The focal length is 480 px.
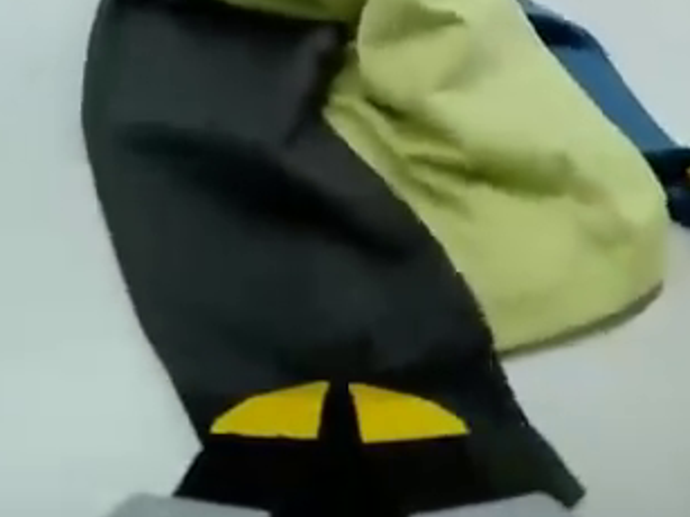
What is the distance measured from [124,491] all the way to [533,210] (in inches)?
6.58

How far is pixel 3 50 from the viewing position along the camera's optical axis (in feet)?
0.715

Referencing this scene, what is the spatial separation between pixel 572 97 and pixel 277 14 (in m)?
0.160

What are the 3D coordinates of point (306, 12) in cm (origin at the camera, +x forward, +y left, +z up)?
(22.6, 2.0, 12.9)

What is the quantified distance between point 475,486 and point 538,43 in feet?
0.650

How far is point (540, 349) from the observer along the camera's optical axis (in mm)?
151

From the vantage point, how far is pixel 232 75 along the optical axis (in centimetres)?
20.4

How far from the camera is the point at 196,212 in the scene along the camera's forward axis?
0.162m

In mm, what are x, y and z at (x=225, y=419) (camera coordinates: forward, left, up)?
(100, 26, -37)

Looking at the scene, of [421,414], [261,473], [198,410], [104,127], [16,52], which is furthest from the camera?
[16,52]

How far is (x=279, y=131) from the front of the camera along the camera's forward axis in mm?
177

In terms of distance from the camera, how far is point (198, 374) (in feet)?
0.434

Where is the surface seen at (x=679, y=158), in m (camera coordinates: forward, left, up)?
(0.185, -0.163, 0.042)

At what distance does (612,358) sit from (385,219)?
0.098m

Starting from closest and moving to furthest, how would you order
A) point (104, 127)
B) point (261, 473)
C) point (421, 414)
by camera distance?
point (261, 473)
point (421, 414)
point (104, 127)

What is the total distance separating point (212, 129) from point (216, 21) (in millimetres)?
100

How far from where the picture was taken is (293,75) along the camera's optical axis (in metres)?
0.202

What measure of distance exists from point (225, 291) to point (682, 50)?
0.430 metres

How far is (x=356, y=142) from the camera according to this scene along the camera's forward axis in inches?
7.42

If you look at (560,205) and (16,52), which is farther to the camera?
(16,52)

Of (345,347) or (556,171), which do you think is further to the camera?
(556,171)

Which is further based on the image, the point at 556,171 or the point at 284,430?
the point at 556,171

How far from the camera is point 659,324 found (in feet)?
0.524
